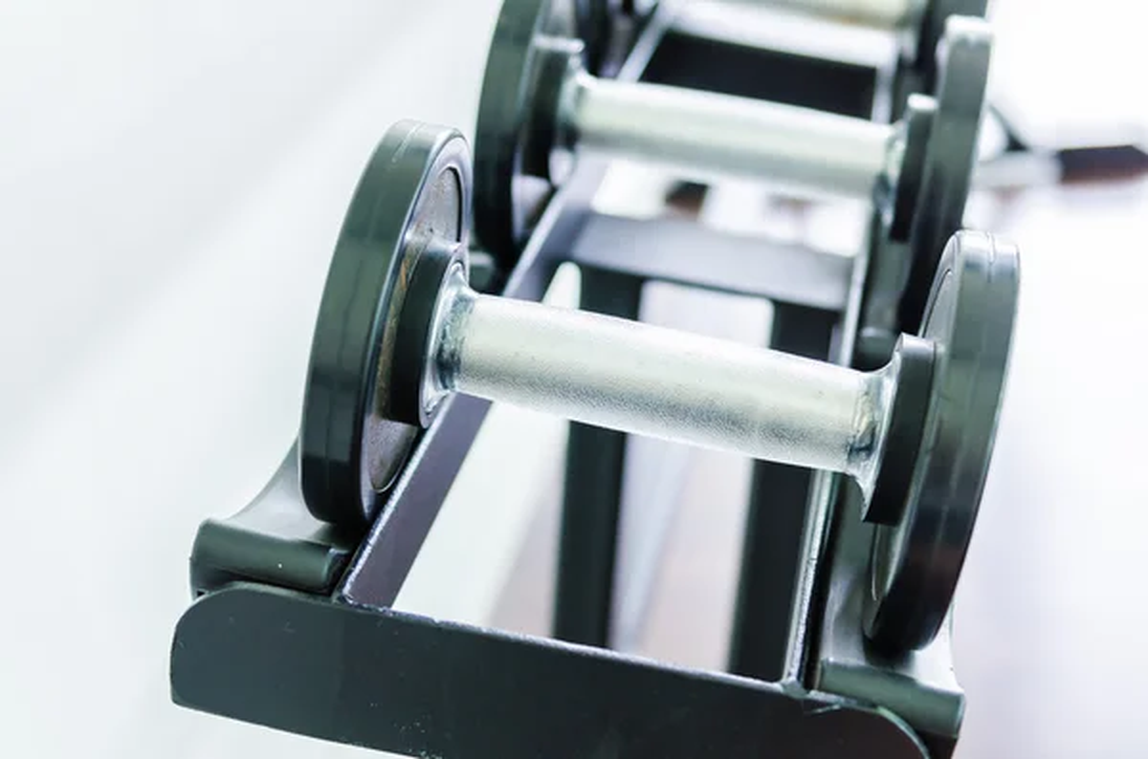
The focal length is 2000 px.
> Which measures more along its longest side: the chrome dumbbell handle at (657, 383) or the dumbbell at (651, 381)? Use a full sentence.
The bigger of the two, the chrome dumbbell handle at (657, 383) or the dumbbell at (651, 381), is the dumbbell.
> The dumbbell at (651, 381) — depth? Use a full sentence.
Looking through the camera, the dumbbell at (651, 381) is about 614 mm away.
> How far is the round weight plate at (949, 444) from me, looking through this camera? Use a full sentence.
The distance between the lens and the round weight plate at (949, 444) is 563 mm.
